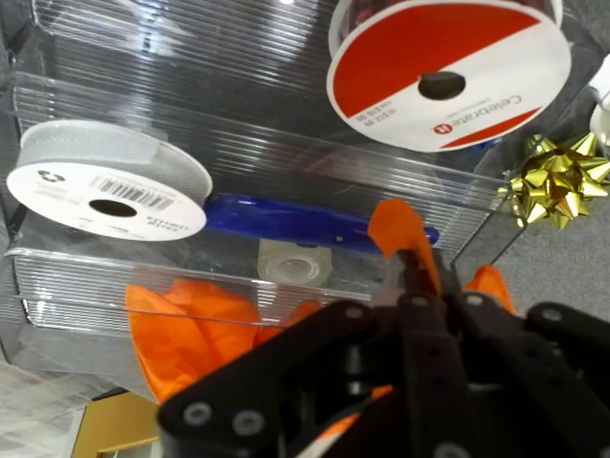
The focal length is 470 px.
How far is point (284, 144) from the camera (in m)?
0.26
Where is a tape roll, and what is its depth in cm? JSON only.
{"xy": [100, 177], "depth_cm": 18.0}
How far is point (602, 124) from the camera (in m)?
0.27
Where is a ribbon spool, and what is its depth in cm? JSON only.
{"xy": [416, 96], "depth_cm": 20.6}
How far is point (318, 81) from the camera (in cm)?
23.4
